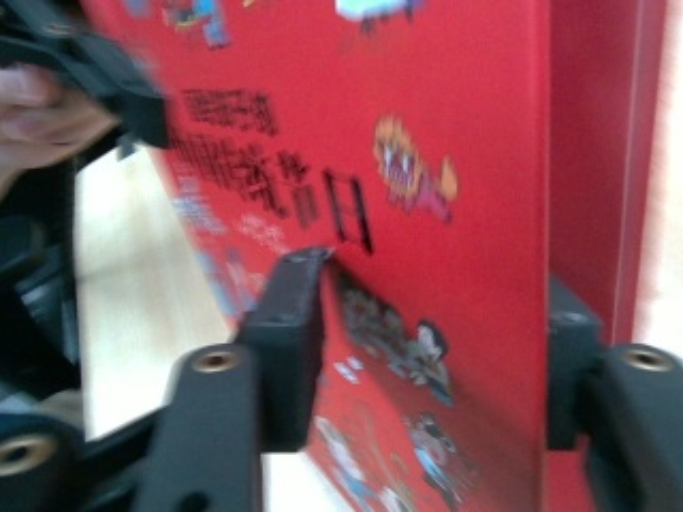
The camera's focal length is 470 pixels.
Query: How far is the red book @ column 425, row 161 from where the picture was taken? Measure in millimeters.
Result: Its depth is about 66mm.
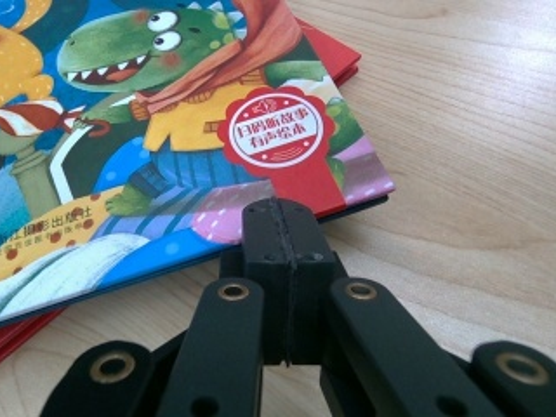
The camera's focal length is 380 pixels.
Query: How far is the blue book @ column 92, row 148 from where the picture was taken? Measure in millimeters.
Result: Its depth is about 121mm.
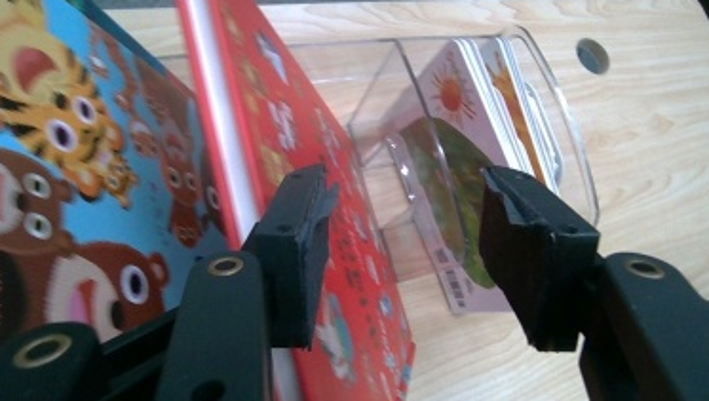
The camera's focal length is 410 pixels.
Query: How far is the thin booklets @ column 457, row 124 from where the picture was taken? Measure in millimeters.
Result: Its depth is about 275mm.
